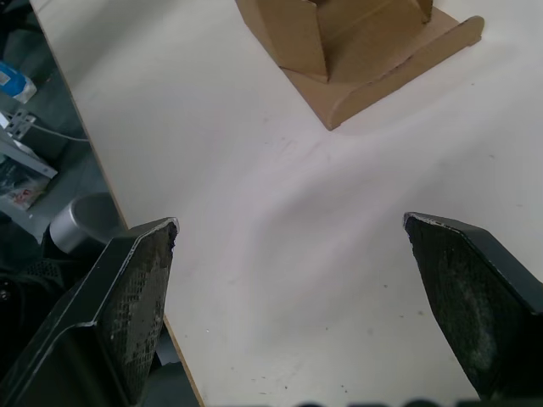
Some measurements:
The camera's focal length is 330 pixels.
the surface at (x=327, y=309) camera distance	13 cm
d(the surface at (x=428, y=275), the surface at (x=327, y=309))	5 cm
the surface at (x=422, y=97) camera distance	16 cm
the surface at (x=422, y=97)–the surface at (x=222, y=312) distance	14 cm
the surface at (x=141, y=214) distance from lens	19 cm
the surface at (x=515, y=285) to the surface at (x=141, y=214) straight line	18 cm
